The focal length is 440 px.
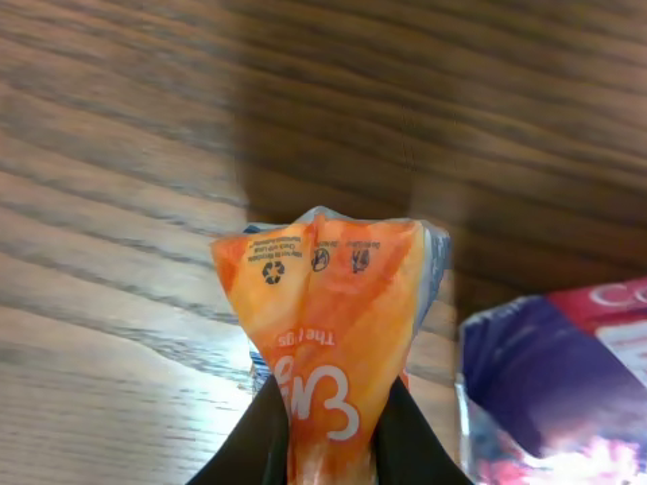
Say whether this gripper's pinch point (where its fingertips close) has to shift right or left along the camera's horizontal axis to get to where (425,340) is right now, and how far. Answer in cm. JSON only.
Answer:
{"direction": "right", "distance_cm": 3.1}

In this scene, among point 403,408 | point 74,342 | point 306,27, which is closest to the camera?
point 403,408

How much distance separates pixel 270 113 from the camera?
11.0 cm

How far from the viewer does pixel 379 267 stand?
0.269 ft

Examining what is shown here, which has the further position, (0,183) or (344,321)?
(0,183)

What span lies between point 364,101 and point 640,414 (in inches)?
3.78

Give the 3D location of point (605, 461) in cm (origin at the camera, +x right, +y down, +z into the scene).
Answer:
(6.3, 4.8, 9.5)

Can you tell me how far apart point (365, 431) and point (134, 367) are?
0.293 ft

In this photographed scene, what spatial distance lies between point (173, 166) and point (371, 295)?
65 millimetres

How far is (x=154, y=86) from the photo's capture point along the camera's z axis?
0.352ft

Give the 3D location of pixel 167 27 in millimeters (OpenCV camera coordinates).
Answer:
(-37, -51, 103)

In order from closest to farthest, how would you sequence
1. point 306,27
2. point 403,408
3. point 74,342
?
point 403,408 < point 306,27 < point 74,342

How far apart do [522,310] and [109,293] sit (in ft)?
0.38

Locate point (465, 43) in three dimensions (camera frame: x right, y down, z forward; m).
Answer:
(0.035, -0.049, 0.106)

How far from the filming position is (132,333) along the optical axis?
128 millimetres

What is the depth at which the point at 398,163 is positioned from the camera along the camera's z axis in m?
0.12

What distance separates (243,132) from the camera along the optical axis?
111 millimetres

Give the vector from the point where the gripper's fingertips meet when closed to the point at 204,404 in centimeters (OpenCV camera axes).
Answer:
(-3.7, 1.7, 4.2)

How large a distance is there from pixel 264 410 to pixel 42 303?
8.6cm

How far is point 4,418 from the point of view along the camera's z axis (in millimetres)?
137

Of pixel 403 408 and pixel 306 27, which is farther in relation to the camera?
pixel 306 27

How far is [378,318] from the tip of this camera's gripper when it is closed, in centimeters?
2.8

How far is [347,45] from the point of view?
10.6cm

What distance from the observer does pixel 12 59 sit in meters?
0.10

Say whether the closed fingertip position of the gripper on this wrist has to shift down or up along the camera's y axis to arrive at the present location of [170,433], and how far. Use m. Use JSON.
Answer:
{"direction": "down", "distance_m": 0.027}

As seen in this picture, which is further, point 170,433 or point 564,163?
point 170,433

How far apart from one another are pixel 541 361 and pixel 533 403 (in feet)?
0.04
